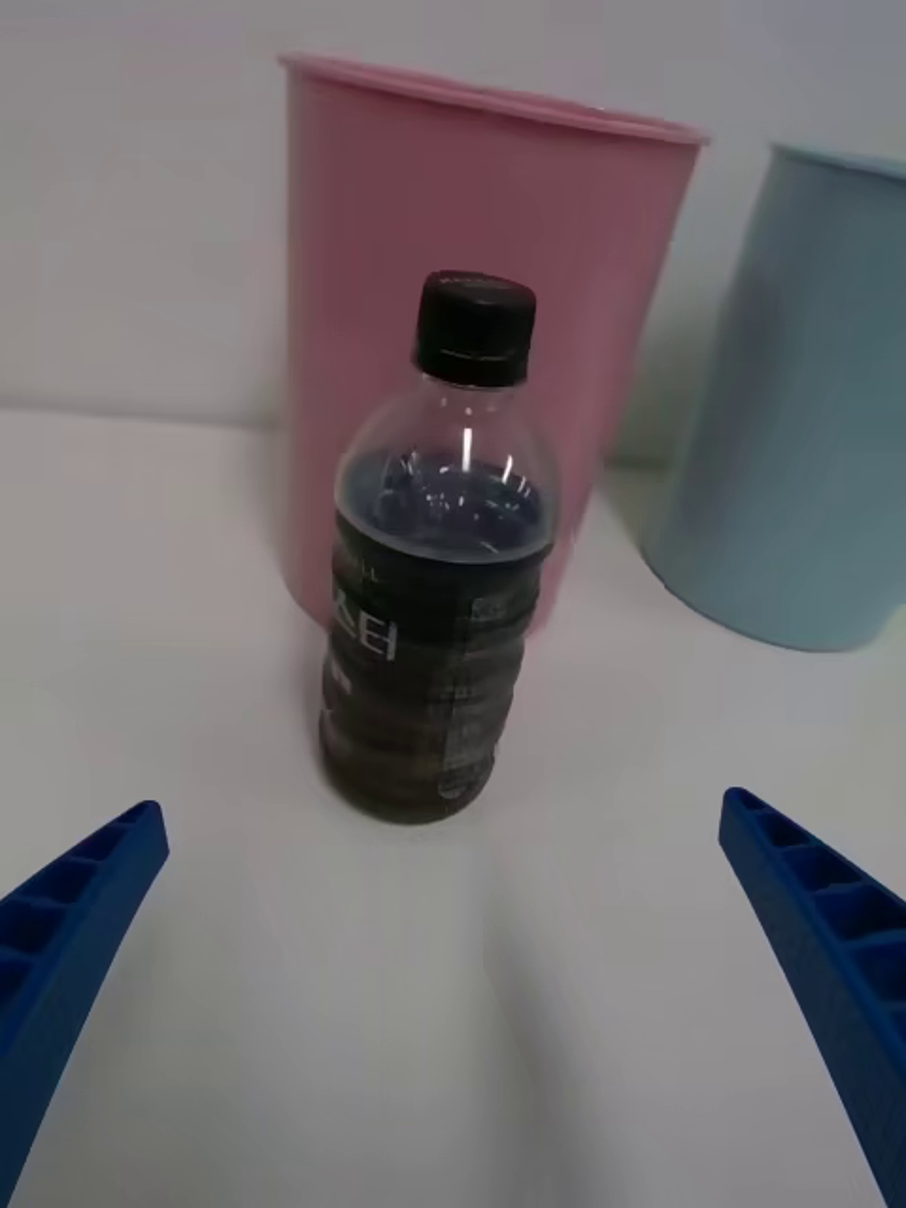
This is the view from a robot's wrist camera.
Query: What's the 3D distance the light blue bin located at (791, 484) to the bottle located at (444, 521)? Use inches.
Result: 9.2 in
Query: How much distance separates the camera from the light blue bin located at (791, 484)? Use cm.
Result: 36.0 cm
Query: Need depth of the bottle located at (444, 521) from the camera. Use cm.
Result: 20.1 cm
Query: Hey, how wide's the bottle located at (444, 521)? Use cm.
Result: 6.2 cm
